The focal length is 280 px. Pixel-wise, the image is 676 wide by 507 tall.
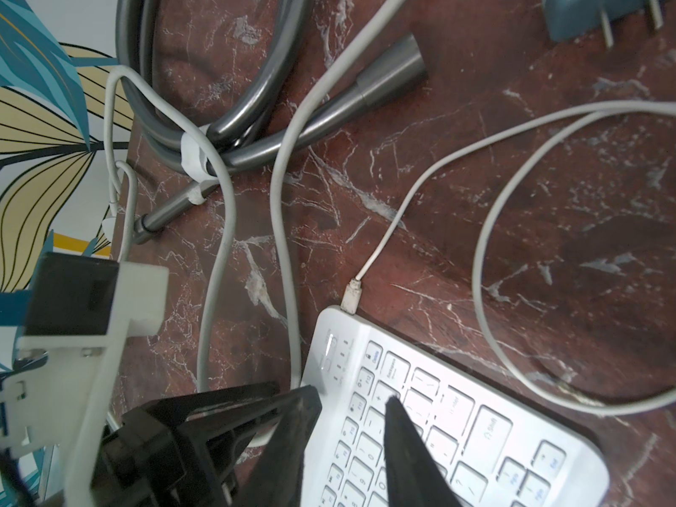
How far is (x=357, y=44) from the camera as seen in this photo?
14.3cm

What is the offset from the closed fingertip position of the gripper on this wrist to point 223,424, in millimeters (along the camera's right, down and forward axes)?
(-51, 19, 29)

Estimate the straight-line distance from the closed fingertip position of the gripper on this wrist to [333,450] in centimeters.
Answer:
11.3

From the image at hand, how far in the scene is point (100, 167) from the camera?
355 mm

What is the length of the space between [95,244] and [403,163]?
1.409 ft

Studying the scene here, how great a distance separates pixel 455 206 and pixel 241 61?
7.52 inches

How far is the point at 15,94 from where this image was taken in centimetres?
27.8

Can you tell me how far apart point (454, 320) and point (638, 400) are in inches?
2.91

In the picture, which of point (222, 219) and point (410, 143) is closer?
point (410, 143)

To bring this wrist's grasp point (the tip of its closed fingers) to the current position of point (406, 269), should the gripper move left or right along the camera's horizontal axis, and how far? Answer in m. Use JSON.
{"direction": "right", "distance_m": 0.037}

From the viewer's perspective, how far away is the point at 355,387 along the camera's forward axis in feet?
0.576

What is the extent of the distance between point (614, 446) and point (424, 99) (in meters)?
0.171

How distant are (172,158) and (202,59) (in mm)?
89

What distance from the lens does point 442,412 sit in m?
0.148

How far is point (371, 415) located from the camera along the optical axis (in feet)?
0.554

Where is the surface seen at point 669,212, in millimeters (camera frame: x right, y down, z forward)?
(128, -15, 107)

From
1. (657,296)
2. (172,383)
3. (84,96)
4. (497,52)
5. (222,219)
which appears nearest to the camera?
(657,296)

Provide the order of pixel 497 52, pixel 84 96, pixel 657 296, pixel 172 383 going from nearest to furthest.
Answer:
pixel 657 296 → pixel 497 52 → pixel 172 383 → pixel 84 96

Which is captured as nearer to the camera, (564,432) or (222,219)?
(564,432)

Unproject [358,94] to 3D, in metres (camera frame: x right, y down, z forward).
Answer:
(0.011, -0.078, 0.148)

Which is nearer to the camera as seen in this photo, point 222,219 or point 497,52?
point 497,52

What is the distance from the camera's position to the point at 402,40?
13.4 cm

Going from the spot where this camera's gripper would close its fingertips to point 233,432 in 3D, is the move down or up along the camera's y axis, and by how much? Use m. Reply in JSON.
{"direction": "down", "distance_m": 0.024}

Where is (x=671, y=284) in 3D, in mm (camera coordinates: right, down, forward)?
(130, 11, 108)

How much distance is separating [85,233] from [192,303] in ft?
0.766

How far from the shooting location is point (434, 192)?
0.151 m

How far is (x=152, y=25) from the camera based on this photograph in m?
0.267
